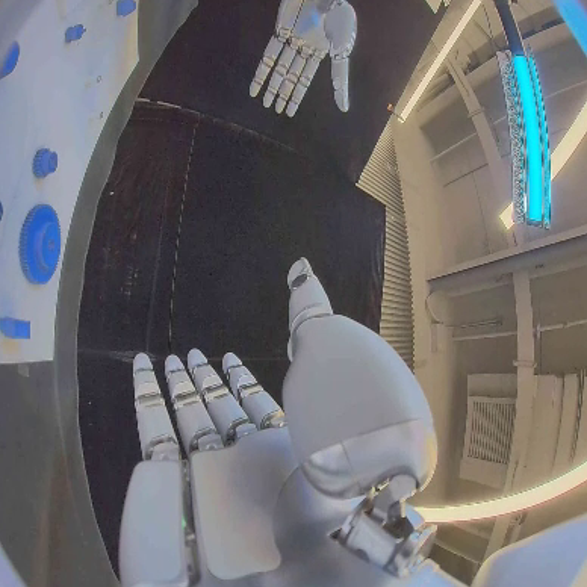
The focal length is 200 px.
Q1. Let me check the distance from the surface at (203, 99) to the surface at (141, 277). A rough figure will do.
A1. 679 mm

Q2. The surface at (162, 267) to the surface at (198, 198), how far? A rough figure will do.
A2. 264 mm

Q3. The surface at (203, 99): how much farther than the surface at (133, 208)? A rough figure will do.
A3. 96 mm

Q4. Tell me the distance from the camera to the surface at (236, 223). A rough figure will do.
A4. 790 mm

